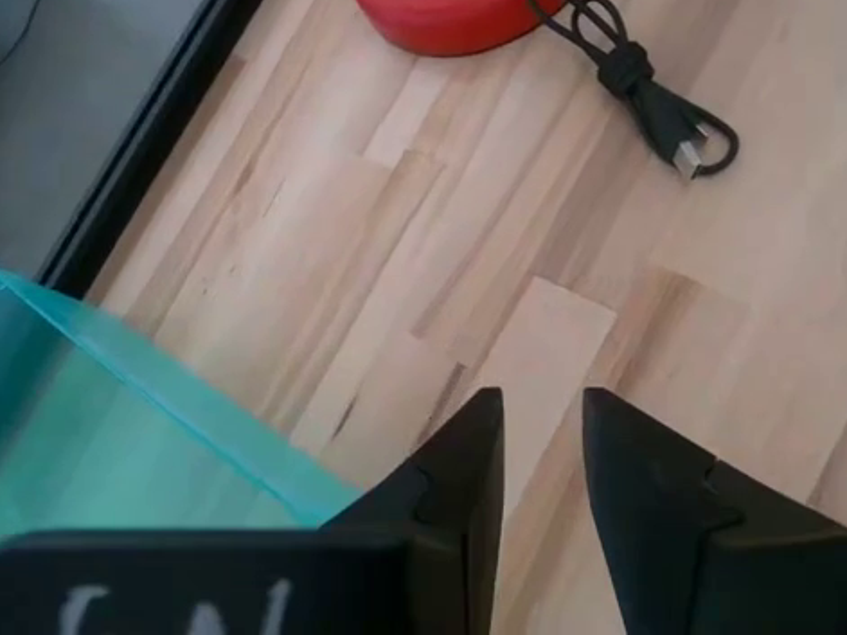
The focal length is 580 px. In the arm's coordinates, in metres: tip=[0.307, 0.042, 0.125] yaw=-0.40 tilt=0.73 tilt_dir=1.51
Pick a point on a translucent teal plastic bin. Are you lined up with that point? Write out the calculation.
Translucent teal plastic bin: at (76, 436)
Where the gripper would land if lowered vertically: (620, 470)
Offset right in the picture ≈ -0.301 m
Offset up in the picture ≈ 0.026 m
Picture right, in the arm's axes = (cos(yaw), sin(yaw)) = (cos(-0.40), sin(-0.40)) = (0.921, -0.389)
Picture up, in the arm's axes = (-sin(yaw), cos(yaw)) = (0.389, 0.921)
Move = offset right · picture right + offset up · picture up = -0.301 · (0.921, -0.389) + 0.026 · (0.389, 0.921) = (-0.267, 0.141) m
Goal = tip + move = (0.307, 0.042) + (-0.267, 0.141) = (0.040, 0.183) m
Length of the move = √((-0.267)² + 0.141²) = 0.302 m
Lined up (within 0.02 m)? 0.302 ≥ 0.02, so no
